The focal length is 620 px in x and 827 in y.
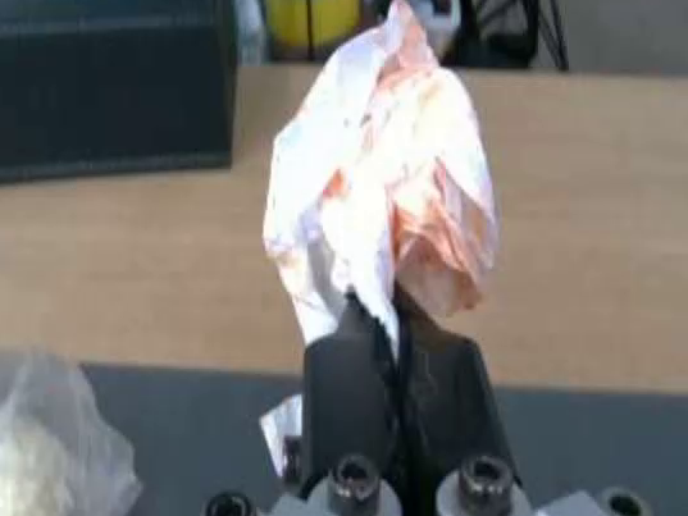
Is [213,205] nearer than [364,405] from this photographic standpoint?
No

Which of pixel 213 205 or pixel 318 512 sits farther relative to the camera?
pixel 213 205

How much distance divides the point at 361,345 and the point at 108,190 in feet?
1.220

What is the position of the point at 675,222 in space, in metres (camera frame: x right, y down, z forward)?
(0.226, -0.018, 0.436)

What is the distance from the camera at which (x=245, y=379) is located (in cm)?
34.7

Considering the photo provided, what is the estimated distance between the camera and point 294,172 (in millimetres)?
144

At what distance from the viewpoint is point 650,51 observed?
227.1 centimetres

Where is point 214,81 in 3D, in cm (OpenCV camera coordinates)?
(-8.6, -8.8, 42.4)

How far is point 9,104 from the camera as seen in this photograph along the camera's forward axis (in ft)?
1.371

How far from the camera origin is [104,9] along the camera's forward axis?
40.7 centimetres

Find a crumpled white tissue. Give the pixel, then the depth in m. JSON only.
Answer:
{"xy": [386, 181], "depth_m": 0.136}

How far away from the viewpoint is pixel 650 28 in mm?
2368

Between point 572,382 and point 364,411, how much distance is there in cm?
27.2

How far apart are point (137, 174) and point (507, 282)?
0.878 ft

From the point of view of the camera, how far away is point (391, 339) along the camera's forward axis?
0.420ft

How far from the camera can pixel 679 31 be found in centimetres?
235.7

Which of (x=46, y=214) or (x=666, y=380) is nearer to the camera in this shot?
(x=666, y=380)

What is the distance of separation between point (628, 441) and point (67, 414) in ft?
0.894
